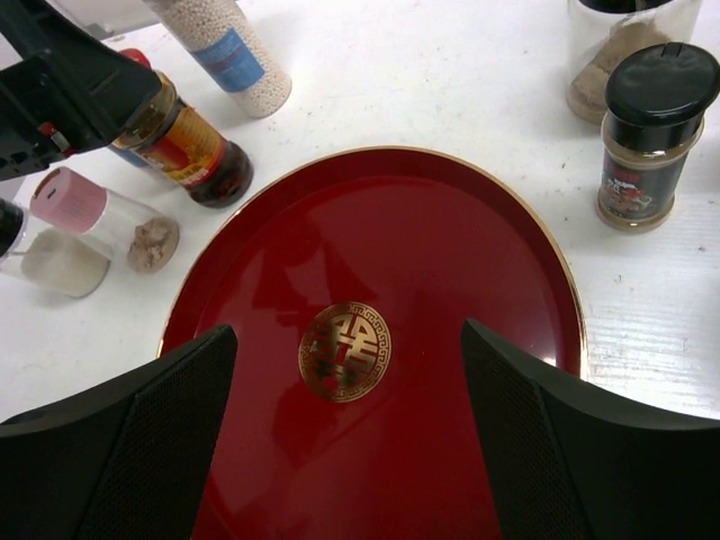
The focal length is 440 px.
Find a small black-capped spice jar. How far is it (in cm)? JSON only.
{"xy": [660, 90], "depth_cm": 17.7}
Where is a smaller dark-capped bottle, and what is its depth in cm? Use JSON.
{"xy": [169, 134], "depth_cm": 33.5}
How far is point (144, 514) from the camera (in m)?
0.087
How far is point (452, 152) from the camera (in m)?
0.335
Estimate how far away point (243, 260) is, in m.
0.376
